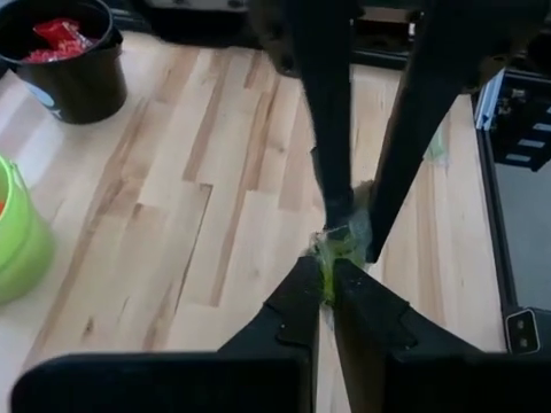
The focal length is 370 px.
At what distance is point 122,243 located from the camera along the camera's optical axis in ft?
1.460

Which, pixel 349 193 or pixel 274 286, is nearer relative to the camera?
pixel 349 193

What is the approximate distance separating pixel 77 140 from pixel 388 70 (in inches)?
19.29

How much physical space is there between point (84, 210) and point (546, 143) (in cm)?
78.8

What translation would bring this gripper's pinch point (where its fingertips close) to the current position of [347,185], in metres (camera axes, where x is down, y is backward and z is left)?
(-0.027, -0.005, -0.007)

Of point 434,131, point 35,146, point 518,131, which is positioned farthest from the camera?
point 518,131

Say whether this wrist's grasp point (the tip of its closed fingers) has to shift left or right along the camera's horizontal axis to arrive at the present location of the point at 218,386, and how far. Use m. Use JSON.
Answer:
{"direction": "left", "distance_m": 0.021}

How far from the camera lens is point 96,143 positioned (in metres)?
0.519

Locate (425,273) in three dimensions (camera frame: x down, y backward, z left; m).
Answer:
(0.080, -0.433, -0.178)

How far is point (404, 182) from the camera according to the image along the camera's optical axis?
0.363ft

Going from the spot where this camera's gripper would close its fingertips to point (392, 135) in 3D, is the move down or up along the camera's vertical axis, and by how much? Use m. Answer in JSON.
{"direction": "up", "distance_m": 0.041}

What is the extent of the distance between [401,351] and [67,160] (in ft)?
1.780

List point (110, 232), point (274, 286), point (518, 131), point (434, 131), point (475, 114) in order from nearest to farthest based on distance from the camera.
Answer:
point (434, 131), point (274, 286), point (110, 232), point (475, 114), point (518, 131)

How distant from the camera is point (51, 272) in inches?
16.74

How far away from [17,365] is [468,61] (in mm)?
459

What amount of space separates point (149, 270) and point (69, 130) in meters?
0.252

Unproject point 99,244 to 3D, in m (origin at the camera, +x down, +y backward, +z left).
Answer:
(0.045, -0.444, 0.206)

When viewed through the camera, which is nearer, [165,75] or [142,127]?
[142,127]

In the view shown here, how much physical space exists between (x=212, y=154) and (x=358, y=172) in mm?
201

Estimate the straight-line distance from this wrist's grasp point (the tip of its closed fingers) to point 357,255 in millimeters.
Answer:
12

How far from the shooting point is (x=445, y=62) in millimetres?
99

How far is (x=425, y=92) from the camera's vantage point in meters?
0.104

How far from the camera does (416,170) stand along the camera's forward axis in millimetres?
110

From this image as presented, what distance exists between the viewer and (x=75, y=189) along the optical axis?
1.580 ft

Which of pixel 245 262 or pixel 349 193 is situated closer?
pixel 349 193

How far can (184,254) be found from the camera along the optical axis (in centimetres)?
44.0

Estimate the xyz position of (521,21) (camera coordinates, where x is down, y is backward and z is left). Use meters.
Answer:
(-0.047, -0.090, -0.062)
